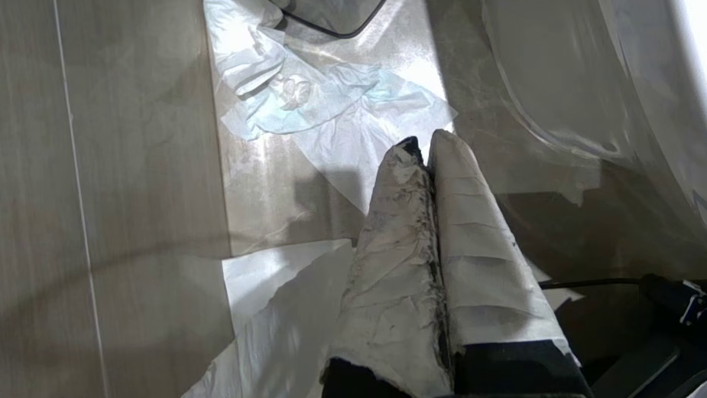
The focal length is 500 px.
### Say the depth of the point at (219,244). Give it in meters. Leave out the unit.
0.617

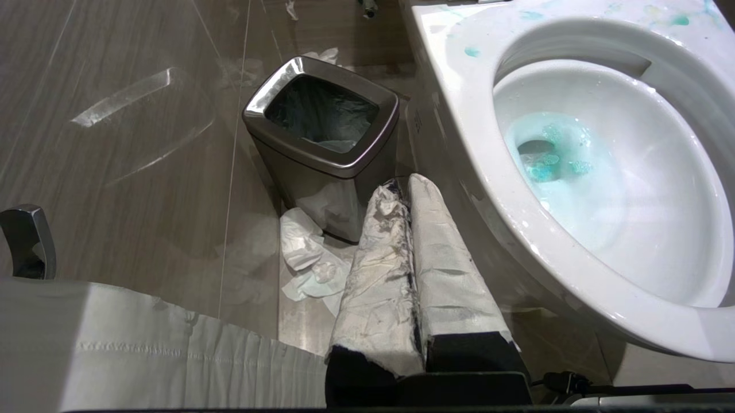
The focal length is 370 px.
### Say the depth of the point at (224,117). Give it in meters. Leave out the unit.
0.591

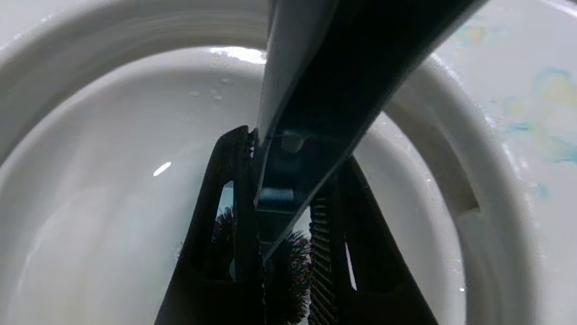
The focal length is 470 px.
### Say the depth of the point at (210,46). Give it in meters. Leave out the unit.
0.273

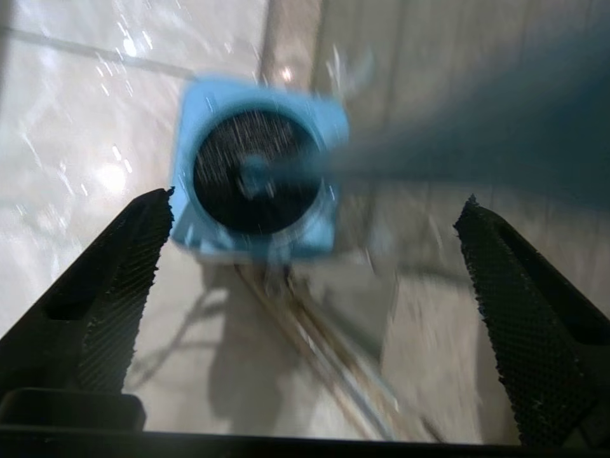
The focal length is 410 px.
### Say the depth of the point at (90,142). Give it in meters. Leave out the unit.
0.356

